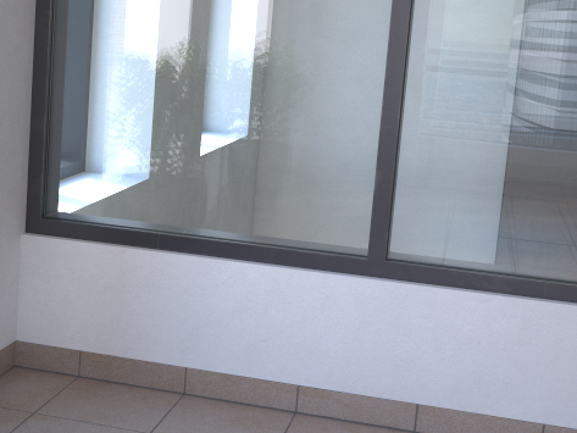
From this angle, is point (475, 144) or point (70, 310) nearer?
point (475, 144)

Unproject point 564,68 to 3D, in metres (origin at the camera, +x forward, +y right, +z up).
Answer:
(3.50, 0.86, 0.46)

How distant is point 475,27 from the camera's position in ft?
11.6

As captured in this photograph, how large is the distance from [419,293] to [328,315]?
31 cm

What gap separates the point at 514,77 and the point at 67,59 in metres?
1.52

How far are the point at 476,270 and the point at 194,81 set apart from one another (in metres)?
1.13

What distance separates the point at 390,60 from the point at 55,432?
160cm

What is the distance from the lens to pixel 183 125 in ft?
12.3

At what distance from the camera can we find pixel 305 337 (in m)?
3.72

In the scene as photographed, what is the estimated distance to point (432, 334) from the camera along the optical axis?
3.64 metres

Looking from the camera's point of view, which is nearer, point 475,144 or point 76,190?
point 475,144

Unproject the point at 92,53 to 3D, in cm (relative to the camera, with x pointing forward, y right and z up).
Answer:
(376, -69, 58)

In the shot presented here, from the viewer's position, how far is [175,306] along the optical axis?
3.79 metres

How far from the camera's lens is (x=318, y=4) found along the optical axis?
3599mm

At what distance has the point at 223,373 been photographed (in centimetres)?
379

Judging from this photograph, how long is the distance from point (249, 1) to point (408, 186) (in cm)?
81

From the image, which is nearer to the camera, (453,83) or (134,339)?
(453,83)

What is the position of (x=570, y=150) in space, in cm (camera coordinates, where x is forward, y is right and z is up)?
(354, 88, 21)

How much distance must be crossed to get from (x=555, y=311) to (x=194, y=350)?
1205 millimetres

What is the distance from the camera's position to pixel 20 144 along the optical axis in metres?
3.75

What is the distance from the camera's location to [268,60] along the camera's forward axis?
12.0 ft
